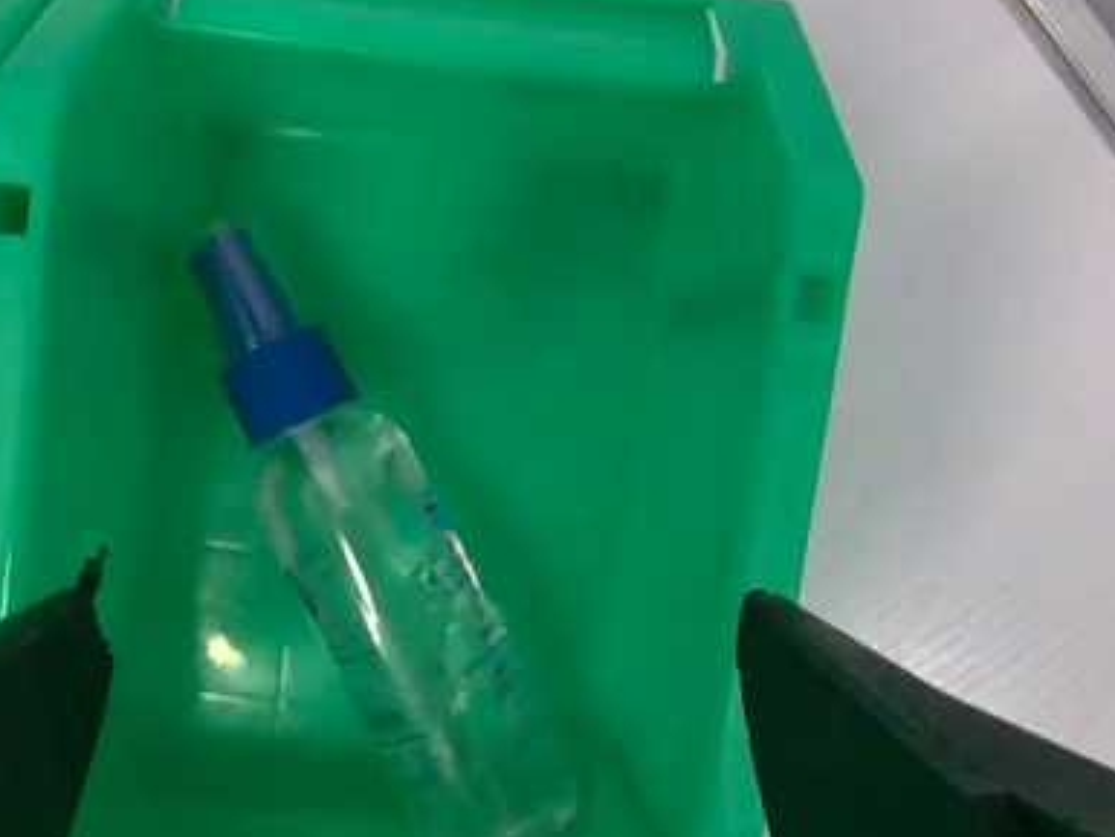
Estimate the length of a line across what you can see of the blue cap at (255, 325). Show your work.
Real span ≈ 3.9 cm
Edges: (211, 237), (303, 421)
Span in the image = √((303 - 211)² + (421 - 237)²) = 206 px
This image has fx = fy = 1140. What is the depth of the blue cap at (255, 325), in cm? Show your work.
Distance from the camera = focal length · real span / span in the image = 1140 · 3.9 / 206 = 21.6 cm
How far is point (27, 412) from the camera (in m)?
0.157
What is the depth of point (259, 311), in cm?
21.4
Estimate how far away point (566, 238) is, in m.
0.230
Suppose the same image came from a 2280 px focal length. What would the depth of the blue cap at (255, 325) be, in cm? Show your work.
Distance from the camera = focal length · real span / span in the image = 2280 · 3.9 / 206 = 43.2 cm
